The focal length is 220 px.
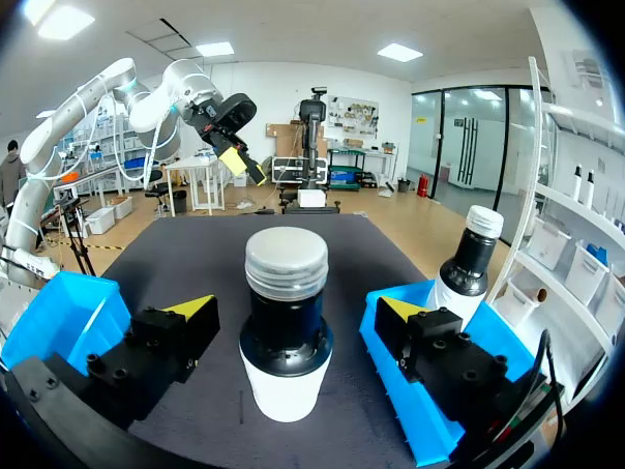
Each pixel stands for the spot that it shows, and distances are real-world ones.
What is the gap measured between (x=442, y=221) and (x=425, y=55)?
276.1 cm

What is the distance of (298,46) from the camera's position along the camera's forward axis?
8.624ft

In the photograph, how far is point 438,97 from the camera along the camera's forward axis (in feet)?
10.80

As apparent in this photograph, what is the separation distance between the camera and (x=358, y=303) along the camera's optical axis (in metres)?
0.34

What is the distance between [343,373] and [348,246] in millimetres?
323

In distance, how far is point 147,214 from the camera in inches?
92.46

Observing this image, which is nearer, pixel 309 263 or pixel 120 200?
pixel 309 263

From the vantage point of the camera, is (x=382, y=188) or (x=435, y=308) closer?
(x=435, y=308)

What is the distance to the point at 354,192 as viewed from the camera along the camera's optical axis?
12.752 feet

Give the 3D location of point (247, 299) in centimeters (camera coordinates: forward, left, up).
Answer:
(33.3, 10.4, -10.6)

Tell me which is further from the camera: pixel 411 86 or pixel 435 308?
pixel 411 86

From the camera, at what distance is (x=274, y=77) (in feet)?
11.20

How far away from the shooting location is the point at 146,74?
8.118ft

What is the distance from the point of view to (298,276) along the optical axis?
9.1 cm

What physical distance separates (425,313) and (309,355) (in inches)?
2.78

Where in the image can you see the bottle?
[286,324]

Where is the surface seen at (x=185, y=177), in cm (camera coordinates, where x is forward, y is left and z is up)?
(361.5, 244.2, 107.6)

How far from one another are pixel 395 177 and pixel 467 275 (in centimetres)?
510.3
